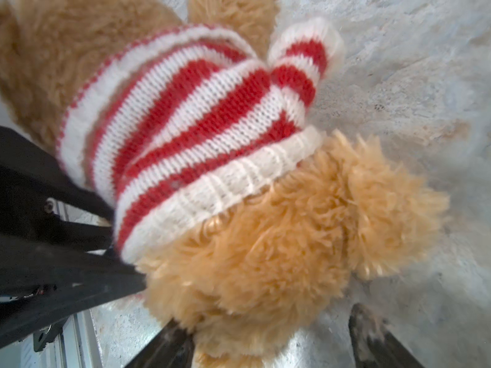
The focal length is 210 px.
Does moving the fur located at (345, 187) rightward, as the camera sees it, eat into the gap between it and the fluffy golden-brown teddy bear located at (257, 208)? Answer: No.
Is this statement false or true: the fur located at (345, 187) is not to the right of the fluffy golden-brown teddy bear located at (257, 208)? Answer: False.
